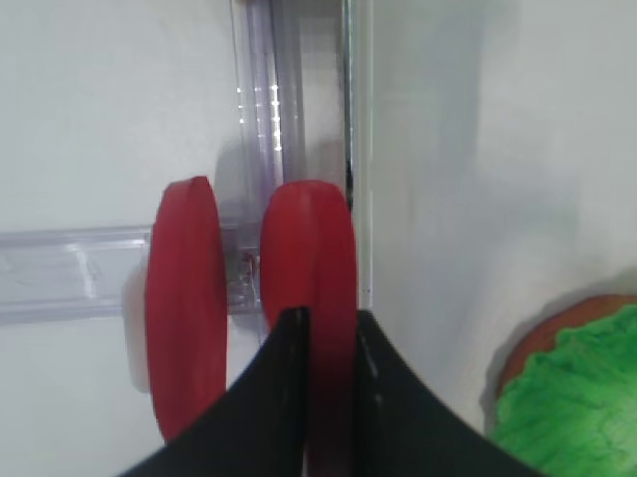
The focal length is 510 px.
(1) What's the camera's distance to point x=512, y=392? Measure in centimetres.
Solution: 19.5 cm.
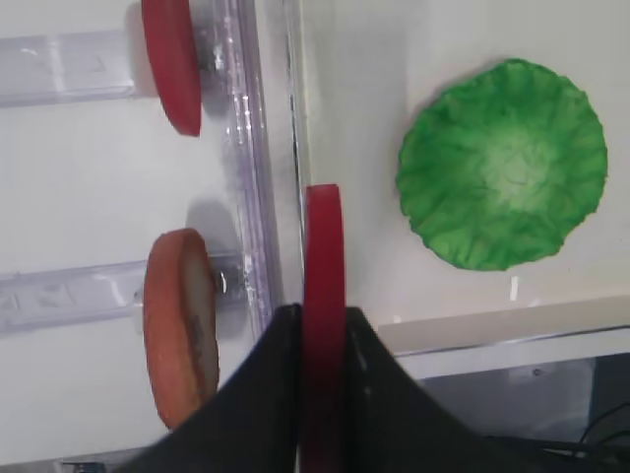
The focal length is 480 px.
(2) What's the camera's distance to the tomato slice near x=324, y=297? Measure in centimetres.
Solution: 9.5 cm.
